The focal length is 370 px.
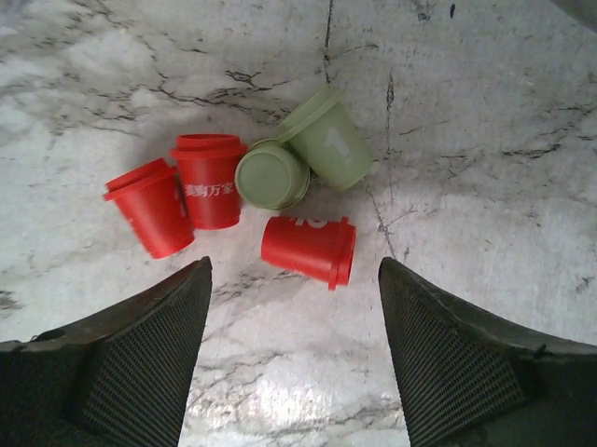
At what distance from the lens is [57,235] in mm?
201

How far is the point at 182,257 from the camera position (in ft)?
0.66

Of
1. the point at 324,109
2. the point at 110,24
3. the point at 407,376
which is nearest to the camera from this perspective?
the point at 407,376

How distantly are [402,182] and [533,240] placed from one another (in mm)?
80

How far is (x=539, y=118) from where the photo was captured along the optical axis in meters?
0.19

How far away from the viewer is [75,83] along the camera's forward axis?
190 millimetres

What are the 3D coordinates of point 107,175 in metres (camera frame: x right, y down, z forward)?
(-0.104, -0.027, 0.196)

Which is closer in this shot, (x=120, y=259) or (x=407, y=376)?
(x=407, y=376)

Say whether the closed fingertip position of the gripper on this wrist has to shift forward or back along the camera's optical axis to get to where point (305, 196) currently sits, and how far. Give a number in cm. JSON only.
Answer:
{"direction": "forward", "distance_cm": 4.8}

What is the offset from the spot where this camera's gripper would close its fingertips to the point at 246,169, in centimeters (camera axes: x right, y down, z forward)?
(-1.7, -4.2, 0.5)

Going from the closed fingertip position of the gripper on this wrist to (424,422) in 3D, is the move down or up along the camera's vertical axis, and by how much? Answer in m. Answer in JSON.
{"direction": "down", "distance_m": 0.033}

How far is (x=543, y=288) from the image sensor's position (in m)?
0.20

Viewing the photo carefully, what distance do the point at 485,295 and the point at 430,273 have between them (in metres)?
0.03

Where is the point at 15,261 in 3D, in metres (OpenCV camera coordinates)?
(-0.160, 0.020, 0.203)

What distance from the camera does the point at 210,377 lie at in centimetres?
21.1

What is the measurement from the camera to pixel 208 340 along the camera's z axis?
0.21 meters

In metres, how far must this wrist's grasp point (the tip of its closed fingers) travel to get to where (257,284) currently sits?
0.06

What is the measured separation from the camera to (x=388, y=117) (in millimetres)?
191

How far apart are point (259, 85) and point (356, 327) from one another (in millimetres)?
142

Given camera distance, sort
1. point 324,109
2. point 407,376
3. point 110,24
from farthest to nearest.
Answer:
point 110,24
point 324,109
point 407,376

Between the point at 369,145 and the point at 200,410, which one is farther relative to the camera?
the point at 200,410

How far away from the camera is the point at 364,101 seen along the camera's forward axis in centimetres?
19.0

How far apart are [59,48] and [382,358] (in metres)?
0.24

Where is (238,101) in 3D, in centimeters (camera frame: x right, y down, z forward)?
(-3.2, -6.4, 19.0)

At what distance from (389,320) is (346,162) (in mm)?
74

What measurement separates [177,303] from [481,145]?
0.17 m
